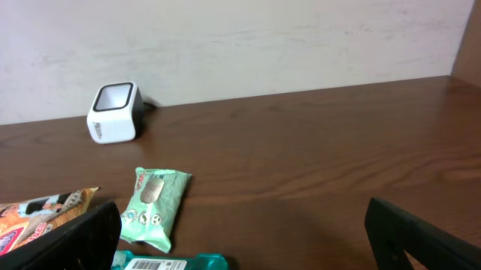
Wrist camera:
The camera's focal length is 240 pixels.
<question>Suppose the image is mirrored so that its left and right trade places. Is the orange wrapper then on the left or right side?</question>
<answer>right</answer>
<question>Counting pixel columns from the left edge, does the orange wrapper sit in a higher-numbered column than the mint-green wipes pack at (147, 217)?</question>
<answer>no</answer>
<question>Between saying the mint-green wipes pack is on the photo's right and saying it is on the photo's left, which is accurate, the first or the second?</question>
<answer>the second</answer>
